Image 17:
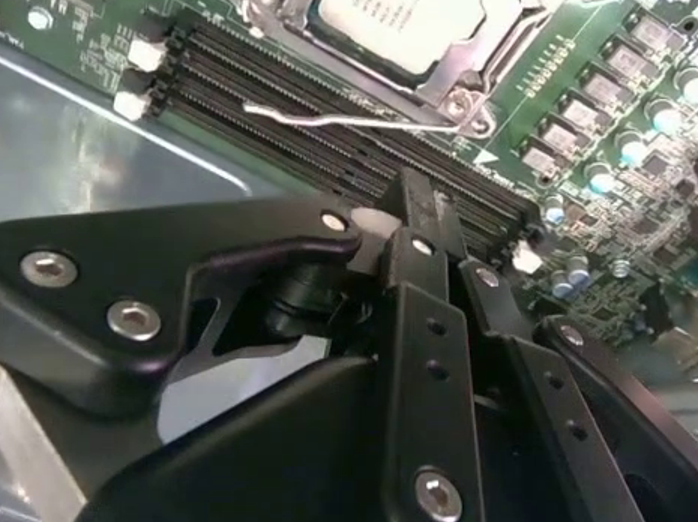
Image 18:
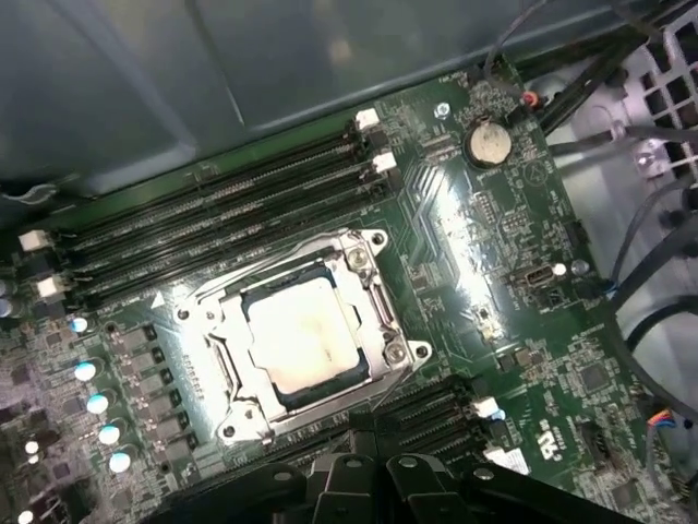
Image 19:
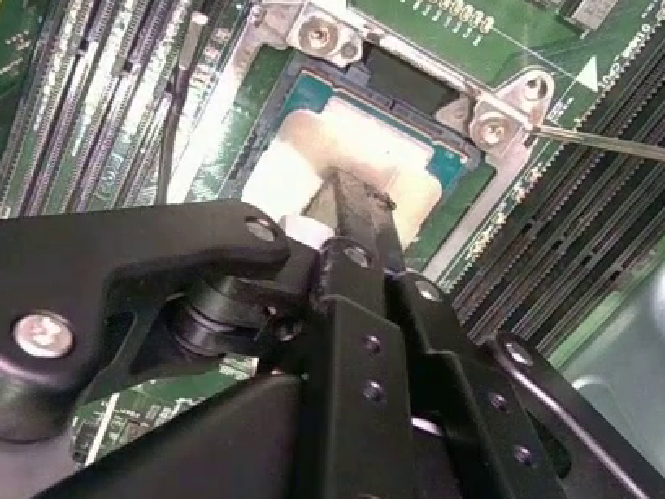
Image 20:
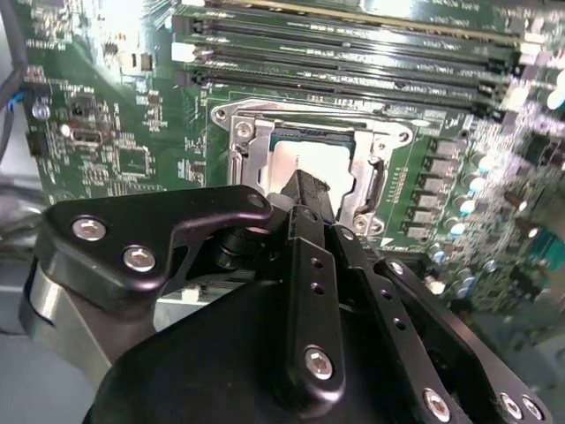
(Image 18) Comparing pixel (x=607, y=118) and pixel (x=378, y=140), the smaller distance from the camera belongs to pixel (x=378, y=140).
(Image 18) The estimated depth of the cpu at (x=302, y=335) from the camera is nineteen centimetres.
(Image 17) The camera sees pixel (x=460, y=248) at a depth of thirteen centimetres.
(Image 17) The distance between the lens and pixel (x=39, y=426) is seven centimetres.
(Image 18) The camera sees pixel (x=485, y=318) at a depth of twenty-one centimetres.
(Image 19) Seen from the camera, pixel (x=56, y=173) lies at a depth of sixteen centimetres.
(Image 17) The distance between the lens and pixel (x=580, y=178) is twenty-one centimetres.
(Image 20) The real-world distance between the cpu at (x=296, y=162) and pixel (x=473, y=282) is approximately fifteen centimetres.
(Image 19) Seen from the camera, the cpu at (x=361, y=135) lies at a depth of fifteen centimetres.
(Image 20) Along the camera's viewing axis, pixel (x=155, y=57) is sixteen centimetres out.
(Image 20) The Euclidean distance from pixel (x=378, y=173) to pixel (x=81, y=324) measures sixteen centimetres.
